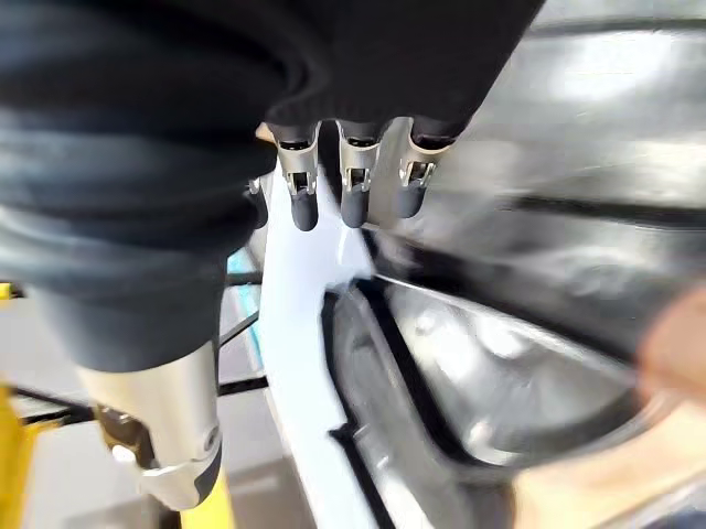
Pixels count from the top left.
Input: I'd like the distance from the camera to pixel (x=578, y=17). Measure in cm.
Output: I'd estimate 13 cm.
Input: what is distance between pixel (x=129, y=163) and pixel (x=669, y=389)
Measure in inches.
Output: My estimate is 8 in.
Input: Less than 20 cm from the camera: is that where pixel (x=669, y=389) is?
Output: Yes
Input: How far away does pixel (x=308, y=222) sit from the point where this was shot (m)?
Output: It's roughly 0.17 m from the lens.
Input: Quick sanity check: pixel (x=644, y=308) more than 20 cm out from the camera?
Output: No
